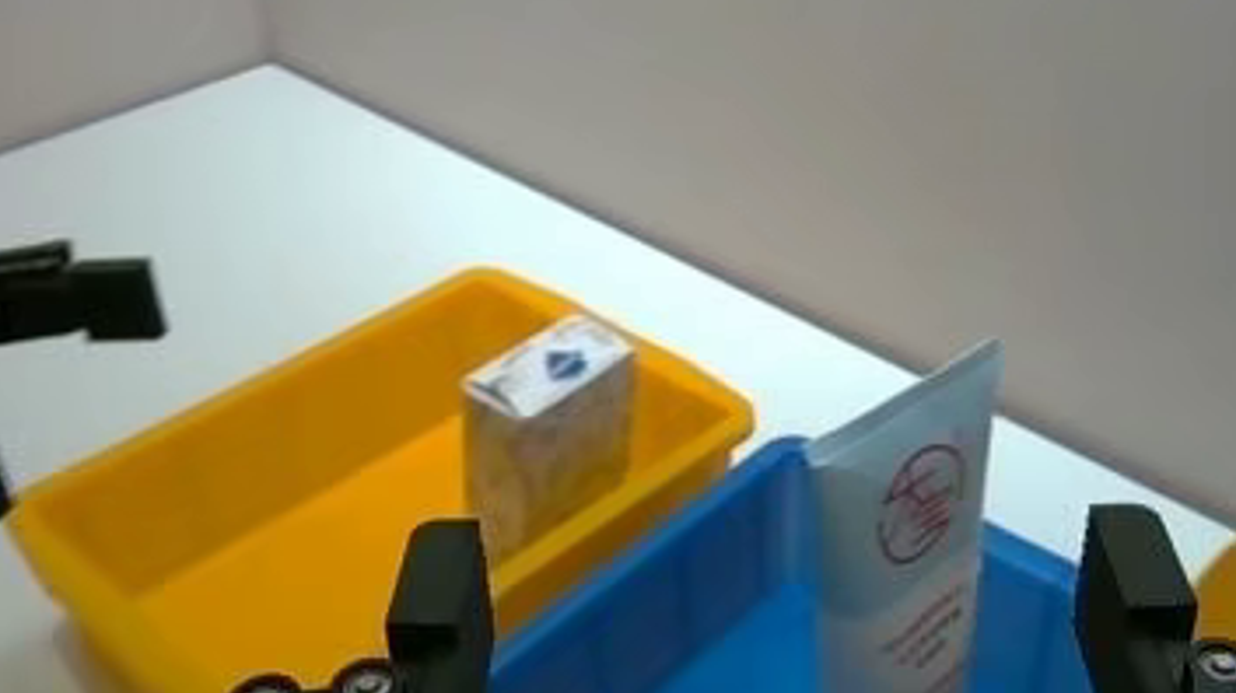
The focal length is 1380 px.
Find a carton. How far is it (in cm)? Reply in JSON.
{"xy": [551, 439], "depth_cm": 51.4}
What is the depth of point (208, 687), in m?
0.444
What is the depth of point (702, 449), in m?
0.545
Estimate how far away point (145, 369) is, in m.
0.710
